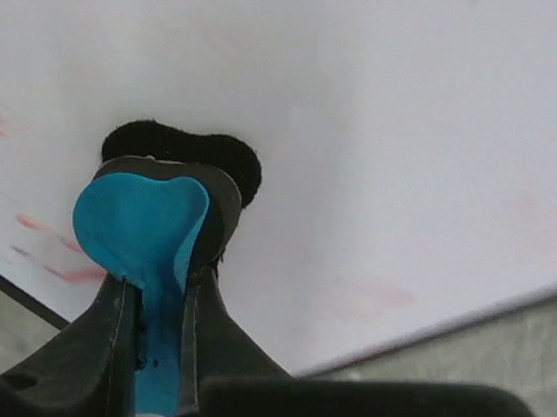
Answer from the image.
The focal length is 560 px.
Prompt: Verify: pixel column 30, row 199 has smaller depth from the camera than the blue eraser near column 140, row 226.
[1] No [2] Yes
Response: [1] No

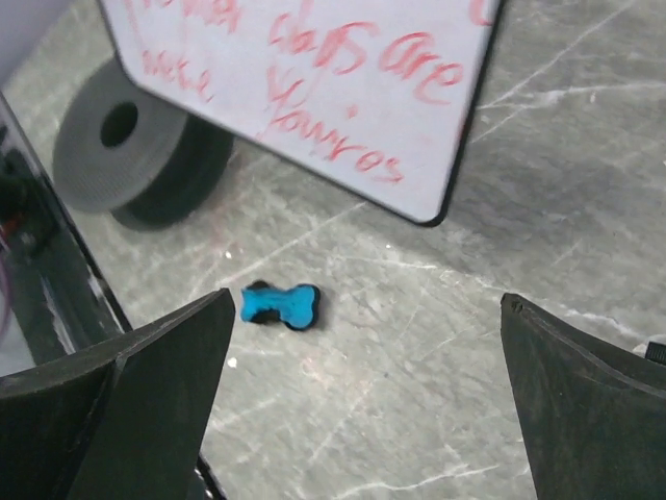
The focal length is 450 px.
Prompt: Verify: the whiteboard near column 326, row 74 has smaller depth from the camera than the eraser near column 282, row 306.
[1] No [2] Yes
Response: [2] Yes

